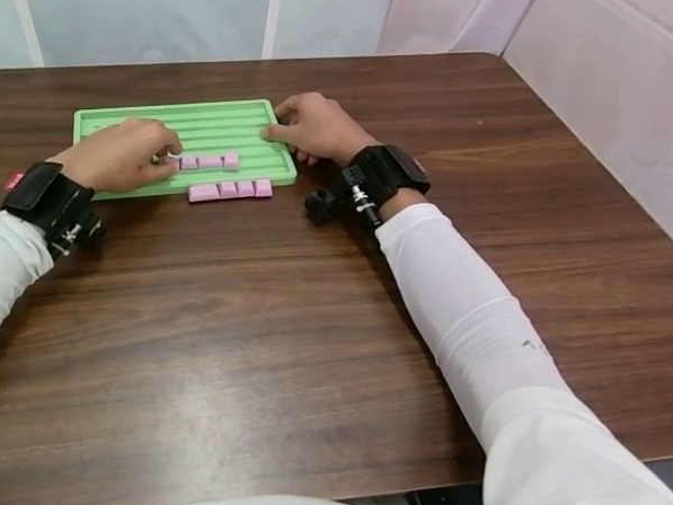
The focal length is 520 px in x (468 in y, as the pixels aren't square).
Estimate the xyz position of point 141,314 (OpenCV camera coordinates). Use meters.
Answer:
(-0.166, 0.061, 0.430)

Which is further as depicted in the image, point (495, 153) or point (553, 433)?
point (495, 153)

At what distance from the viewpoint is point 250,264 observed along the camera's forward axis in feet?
1.602

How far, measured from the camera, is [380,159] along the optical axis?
48.7 cm

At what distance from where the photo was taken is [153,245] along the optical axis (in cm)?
47.7

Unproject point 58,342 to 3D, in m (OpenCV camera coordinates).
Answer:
(-0.225, 0.085, 0.398)

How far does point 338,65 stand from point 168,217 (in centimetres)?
39.2

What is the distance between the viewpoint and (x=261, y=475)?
0.375 meters

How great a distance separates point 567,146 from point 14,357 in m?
0.654

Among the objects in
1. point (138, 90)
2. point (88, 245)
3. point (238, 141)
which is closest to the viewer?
point (88, 245)

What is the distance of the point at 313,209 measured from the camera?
1.739ft

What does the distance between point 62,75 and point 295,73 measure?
0.319 m

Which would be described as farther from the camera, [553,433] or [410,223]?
[410,223]

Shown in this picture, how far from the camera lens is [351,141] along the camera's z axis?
51.1cm

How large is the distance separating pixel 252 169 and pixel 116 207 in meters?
0.150

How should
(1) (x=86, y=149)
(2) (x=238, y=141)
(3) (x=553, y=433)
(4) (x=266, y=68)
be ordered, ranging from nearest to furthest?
(3) (x=553, y=433) < (1) (x=86, y=149) < (2) (x=238, y=141) < (4) (x=266, y=68)

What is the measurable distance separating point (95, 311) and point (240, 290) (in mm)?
129

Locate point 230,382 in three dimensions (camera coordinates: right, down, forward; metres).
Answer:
(-0.084, 0.115, 0.415)

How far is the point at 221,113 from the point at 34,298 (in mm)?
319

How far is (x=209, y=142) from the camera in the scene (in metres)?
0.558

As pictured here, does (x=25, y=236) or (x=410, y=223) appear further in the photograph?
(x=410, y=223)

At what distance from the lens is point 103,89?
612mm

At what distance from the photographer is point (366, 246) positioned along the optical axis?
53.0 cm
